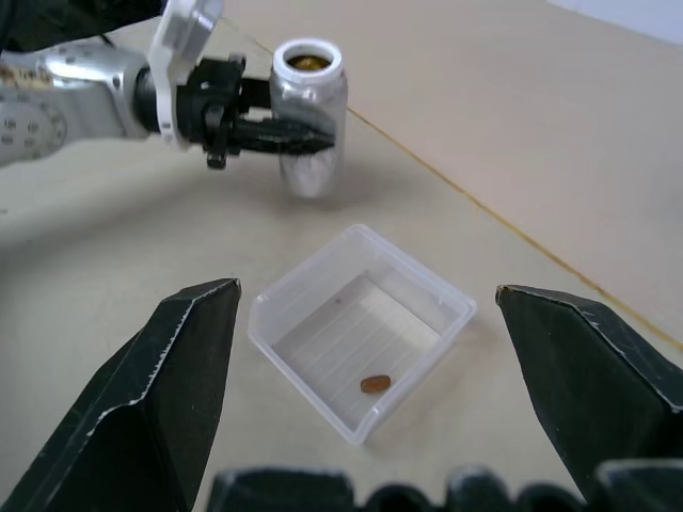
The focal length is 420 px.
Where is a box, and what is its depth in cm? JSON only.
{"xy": [363, 347], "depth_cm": 25.9}
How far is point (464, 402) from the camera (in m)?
0.234
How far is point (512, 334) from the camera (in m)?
0.098
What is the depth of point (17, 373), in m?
0.255
